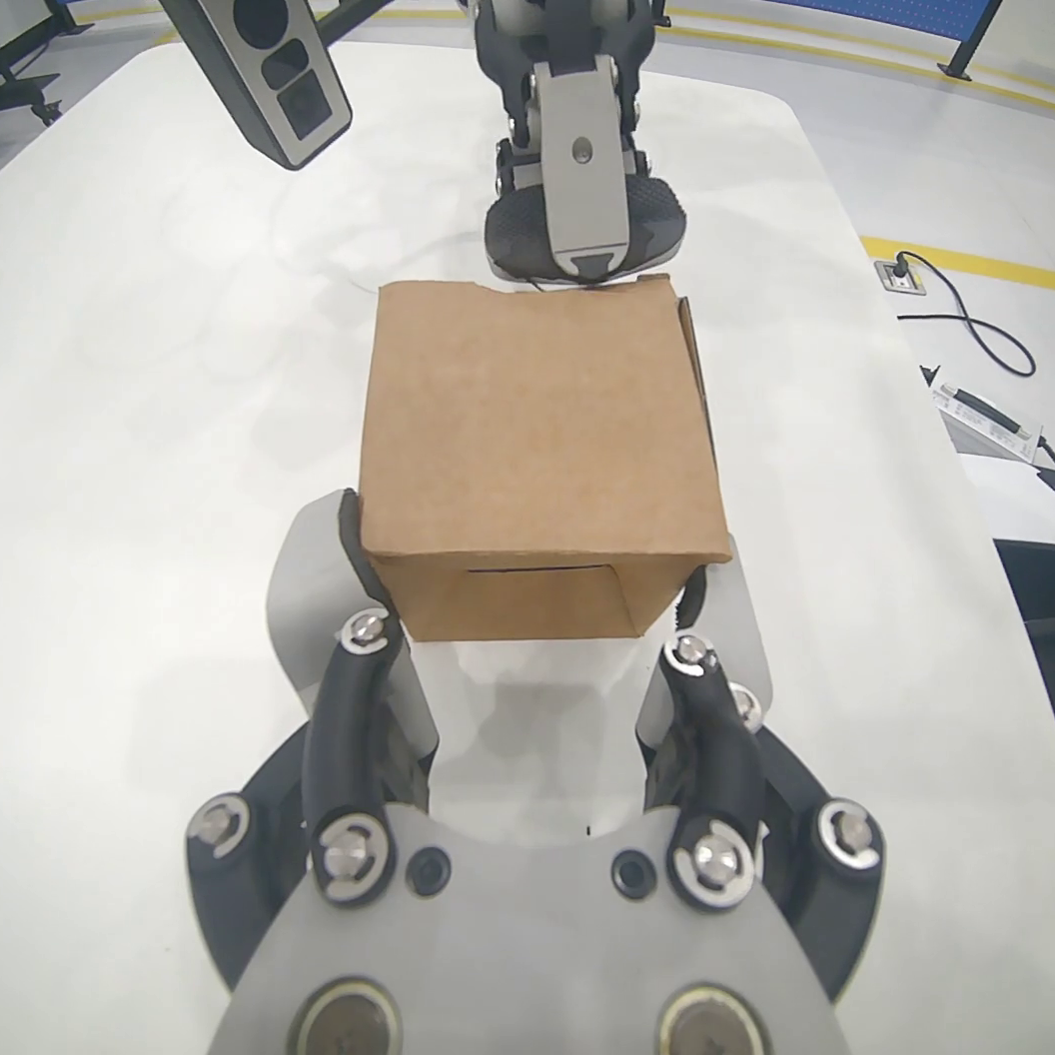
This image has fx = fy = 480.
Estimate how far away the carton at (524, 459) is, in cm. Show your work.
True size ≈ 8.3 cm
Endpoints: (360, 463), (715, 455)
Apparent size = √((715 − 360)² + (463 − 455)²) = 355 px
Distance = focal length × true size / apparent size = 480 × 8.3 / 355 = 11.2 cm
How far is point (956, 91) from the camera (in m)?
1.94
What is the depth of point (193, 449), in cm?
19.6
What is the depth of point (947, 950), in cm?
13.1
